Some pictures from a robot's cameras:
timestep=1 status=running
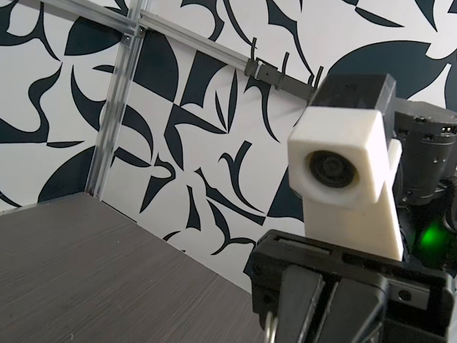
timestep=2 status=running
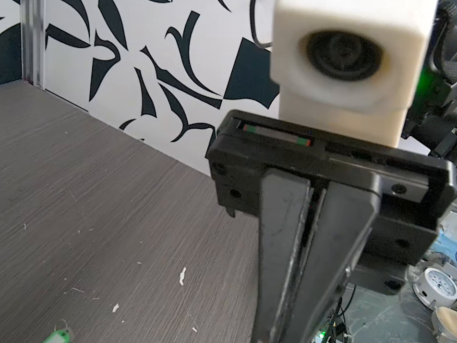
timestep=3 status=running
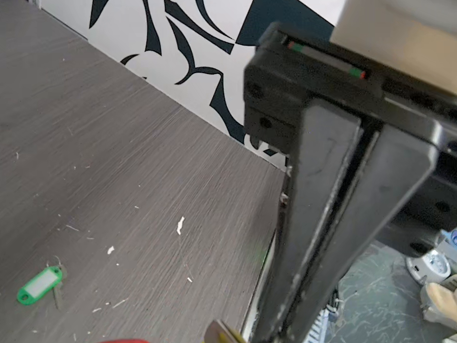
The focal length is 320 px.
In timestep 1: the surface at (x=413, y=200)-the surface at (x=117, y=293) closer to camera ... the surface at (x=413, y=200)
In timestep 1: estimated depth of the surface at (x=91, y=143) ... 90 centimeters
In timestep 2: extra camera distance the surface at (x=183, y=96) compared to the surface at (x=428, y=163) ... 67 centimeters
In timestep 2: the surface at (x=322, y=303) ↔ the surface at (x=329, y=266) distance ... 1 centimeter
